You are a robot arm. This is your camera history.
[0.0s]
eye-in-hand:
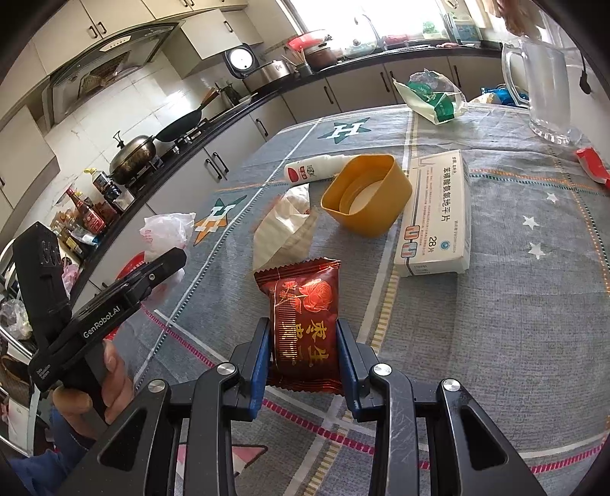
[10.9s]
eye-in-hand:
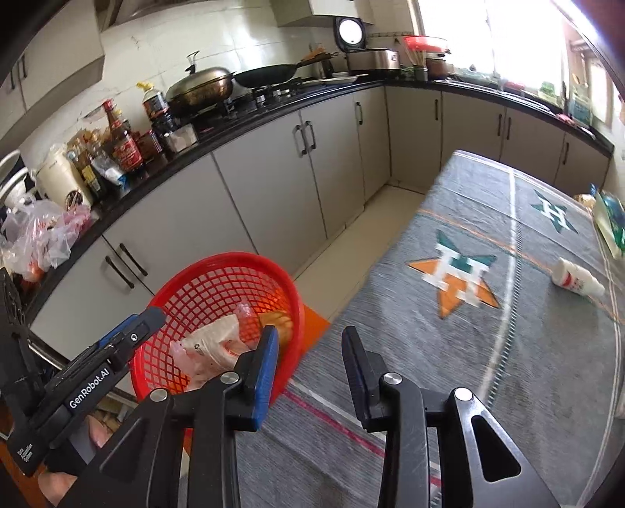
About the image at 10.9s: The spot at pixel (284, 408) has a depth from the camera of 15.4 cm.
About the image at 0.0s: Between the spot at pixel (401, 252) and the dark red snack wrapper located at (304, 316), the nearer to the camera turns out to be the dark red snack wrapper located at (304, 316).
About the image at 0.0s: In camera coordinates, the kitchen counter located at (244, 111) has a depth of 110.4 cm.
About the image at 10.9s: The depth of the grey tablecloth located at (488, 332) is 15.7 cm.
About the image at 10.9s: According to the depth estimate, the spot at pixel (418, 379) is 14.9 cm from the camera.
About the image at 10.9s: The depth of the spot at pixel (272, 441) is 13.9 cm.
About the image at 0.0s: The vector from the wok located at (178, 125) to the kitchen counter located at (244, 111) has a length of 38.3 cm.
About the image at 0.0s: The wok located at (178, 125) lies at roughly 101.2 cm from the camera.
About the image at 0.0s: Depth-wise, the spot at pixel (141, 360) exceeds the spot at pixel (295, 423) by 8.8 cm.
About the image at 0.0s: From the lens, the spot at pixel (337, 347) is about 10.2 cm away.
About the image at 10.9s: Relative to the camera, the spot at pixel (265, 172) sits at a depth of 78.9 cm.
